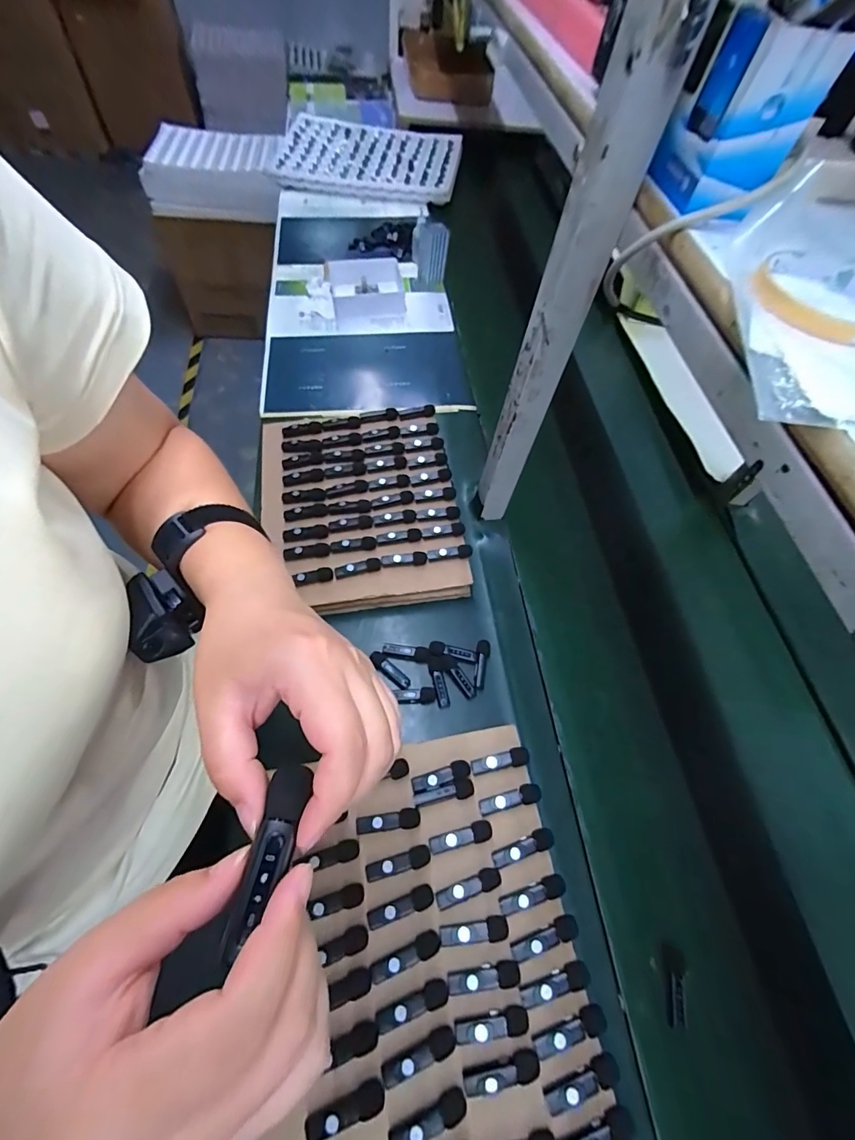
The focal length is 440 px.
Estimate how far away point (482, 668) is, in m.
0.60
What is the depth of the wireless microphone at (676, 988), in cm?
46.2
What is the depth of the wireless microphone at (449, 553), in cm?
62.9
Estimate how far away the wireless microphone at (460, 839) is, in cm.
44.4
